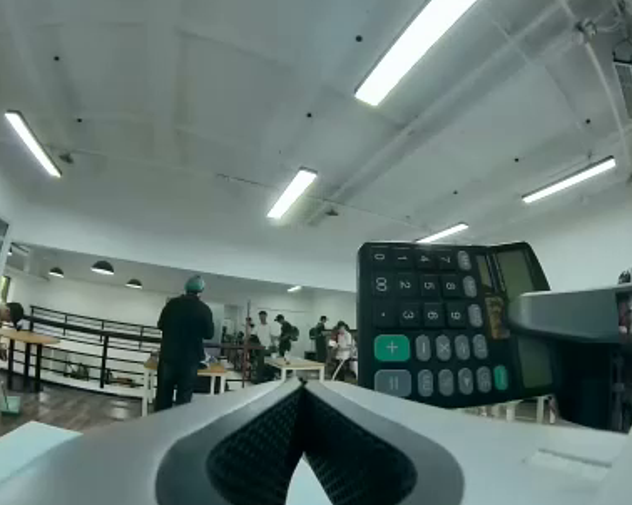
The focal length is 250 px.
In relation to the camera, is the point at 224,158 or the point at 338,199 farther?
the point at 338,199

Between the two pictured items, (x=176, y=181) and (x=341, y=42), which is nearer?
(x=341, y=42)

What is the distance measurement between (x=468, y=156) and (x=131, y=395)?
229.00 inches

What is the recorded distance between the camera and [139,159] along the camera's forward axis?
10.312ft

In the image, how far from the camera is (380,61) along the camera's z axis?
1313mm

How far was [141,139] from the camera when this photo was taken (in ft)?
9.60

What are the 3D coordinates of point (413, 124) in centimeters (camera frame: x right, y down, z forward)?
(108.0, -140.9, 253.0)

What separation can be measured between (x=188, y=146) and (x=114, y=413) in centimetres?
364.4

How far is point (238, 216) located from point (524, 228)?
5280 mm

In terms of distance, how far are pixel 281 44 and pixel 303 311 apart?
233.98 inches

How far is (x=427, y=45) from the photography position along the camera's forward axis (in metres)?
1.17

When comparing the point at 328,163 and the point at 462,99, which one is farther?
the point at 328,163

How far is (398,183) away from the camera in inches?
146.36

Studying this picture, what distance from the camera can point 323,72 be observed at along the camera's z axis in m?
2.19

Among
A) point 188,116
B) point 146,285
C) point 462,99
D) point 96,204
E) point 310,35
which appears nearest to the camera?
point 310,35

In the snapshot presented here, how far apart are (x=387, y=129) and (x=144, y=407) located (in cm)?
427.8

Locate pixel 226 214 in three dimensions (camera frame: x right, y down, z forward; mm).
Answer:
(-1587, -677, 4304)

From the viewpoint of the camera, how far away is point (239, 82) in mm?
2297

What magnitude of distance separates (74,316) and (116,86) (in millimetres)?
6223

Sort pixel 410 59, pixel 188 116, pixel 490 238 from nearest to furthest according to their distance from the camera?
pixel 410 59
pixel 188 116
pixel 490 238

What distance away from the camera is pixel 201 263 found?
3.93m

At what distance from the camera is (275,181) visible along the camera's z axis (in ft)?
12.89

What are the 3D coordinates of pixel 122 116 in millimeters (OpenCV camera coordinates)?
(-2431, -1757, 2494)
